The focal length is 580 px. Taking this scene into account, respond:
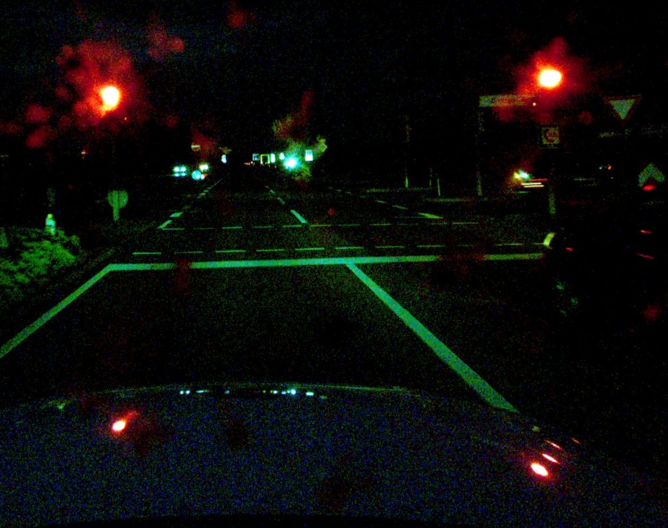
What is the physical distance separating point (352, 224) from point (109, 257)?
6.56 meters

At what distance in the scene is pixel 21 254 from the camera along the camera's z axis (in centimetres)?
727

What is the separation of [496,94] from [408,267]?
623 inches

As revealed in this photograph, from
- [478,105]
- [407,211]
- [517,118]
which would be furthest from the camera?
[478,105]

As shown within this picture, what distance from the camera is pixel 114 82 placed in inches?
537

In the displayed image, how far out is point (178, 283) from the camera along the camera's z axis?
7243mm

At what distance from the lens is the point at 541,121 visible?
1484 cm

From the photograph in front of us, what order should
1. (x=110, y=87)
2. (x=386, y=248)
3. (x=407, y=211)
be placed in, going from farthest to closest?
(x=407, y=211) > (x=110, y=87) > (x=386, y=248)

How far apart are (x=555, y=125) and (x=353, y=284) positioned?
969cm

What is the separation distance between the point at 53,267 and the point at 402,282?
430 centimetres

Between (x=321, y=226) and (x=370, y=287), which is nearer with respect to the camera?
(x=370, y=287)

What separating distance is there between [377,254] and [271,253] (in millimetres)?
1694

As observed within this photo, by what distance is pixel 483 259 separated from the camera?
366 inches

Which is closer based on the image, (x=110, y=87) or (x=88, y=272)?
(x=88, y=272)

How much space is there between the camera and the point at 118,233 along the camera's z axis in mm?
12250

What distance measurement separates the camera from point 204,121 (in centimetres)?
3737

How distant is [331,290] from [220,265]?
7.34ft

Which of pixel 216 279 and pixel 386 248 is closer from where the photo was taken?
pixel 216 279

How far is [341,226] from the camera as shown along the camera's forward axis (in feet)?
45.4

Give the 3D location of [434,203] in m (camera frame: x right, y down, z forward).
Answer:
(3.41, -2.12, 21.25)

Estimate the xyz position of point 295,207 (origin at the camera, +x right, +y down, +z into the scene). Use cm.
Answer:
(-131, -184, 1964)

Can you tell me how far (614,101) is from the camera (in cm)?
1530

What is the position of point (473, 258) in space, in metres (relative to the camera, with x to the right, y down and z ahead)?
(2.03, -0.11, 9.35)
